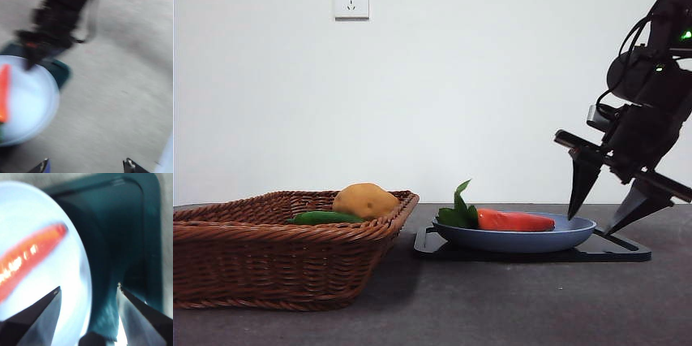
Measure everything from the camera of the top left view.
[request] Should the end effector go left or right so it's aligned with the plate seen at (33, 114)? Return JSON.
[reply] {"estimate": "left"}
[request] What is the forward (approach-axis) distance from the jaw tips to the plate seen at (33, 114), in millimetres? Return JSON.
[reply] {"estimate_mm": 313}
